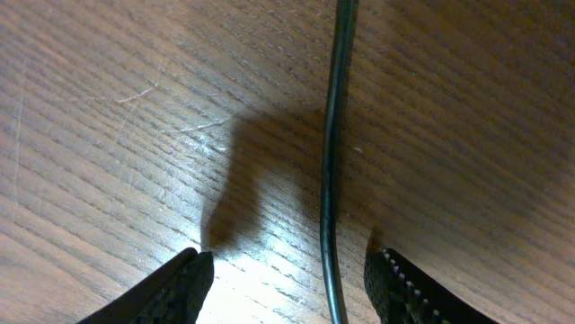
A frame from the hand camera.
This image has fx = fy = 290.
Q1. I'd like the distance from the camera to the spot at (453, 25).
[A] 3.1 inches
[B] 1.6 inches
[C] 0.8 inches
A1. A

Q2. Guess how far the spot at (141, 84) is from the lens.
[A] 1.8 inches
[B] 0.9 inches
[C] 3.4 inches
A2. C

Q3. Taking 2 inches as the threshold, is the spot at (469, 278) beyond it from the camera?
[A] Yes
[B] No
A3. A

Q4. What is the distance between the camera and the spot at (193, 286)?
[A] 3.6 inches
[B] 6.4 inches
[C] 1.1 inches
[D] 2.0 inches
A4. A

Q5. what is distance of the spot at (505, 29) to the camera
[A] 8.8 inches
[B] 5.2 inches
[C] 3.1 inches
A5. C

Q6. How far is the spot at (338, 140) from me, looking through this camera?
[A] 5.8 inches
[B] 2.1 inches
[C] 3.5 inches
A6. C

